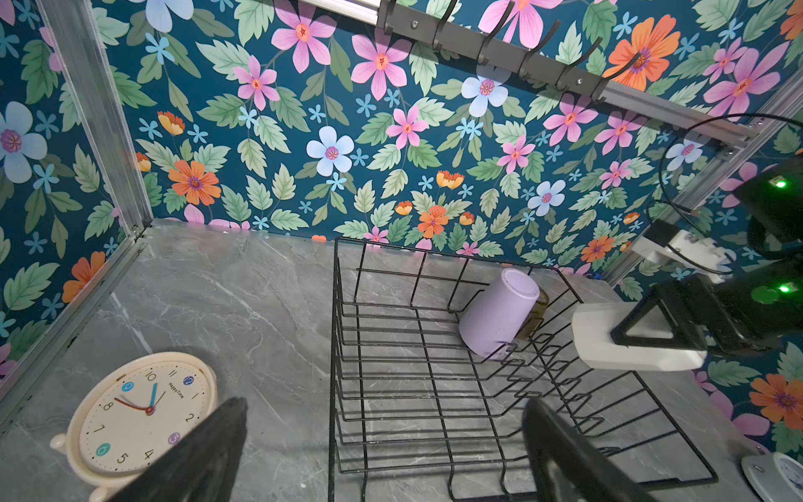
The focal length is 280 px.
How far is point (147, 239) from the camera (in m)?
0.509
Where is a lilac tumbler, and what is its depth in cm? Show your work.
Location: (492, 321)
Edge pixels: (474, 352), (520, 271)
Span in pixels = √((520 - 474)² + (352 - 271)²) = 93 px
Real span ≈ 15.0 cm
Distance = focal length · real span / span in pixels = 280 · 15.0 / 93 = 45.2 cm
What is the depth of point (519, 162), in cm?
59.5
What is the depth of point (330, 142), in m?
0.524
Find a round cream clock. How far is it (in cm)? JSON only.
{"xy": [146, 405], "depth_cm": 30.5}
